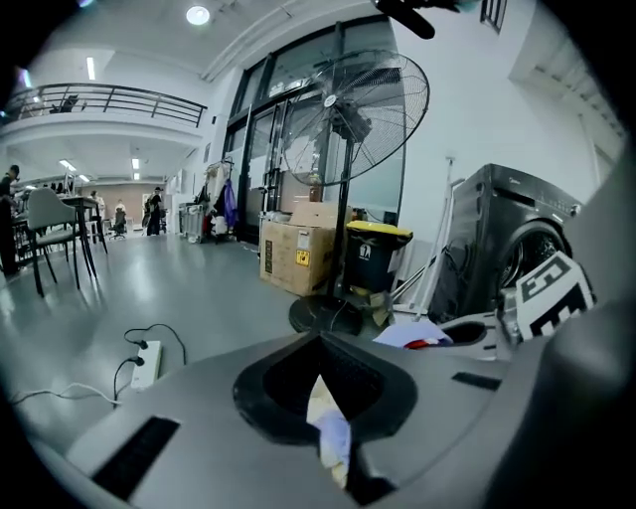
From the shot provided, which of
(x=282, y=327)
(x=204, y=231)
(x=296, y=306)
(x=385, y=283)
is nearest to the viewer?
(x=282, y=327)

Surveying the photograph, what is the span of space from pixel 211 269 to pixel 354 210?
1639mm

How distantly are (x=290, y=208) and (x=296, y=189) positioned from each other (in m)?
0.285

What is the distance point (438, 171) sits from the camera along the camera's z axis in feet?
2.933

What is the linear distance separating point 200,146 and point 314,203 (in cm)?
413.9

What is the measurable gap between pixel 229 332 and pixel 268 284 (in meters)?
0.558

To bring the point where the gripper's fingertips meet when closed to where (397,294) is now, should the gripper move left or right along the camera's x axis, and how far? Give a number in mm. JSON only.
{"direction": "right", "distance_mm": 489}

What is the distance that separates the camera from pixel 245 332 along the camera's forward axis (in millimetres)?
624

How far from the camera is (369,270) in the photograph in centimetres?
101.3

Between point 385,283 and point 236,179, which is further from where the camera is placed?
point 236,179

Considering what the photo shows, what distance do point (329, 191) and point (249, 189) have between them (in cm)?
157.8

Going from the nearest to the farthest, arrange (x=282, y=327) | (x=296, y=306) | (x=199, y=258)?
(x=282, y=327) < (x=296, y=306) < (x=199, y=258)

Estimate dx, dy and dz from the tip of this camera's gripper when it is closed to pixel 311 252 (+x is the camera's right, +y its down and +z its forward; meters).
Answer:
(-0.039, -0.088, 0.802)

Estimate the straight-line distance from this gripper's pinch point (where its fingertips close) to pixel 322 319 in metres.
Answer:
0.663

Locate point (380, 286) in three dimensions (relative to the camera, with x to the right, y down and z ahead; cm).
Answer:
(43.8, 20.2, 98.5)

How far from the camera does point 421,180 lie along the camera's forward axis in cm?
97.3

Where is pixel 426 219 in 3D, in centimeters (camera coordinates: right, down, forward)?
(86.6, -30.4, 101.0)

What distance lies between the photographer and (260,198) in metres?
2.338

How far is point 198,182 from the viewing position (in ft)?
9.718

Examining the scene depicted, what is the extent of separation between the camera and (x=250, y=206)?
249.8 cm

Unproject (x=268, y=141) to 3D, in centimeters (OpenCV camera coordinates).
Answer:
(-76.3, -185.6, 199.1)

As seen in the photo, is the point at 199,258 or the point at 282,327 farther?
the point at 199,258

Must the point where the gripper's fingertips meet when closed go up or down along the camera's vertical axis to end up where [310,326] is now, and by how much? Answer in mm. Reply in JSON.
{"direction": "down", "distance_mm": 276}

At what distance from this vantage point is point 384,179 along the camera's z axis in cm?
142.2

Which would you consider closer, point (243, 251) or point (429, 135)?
point (429, 135)

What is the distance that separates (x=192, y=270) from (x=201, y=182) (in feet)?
9.968

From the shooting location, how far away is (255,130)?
7.171 ft
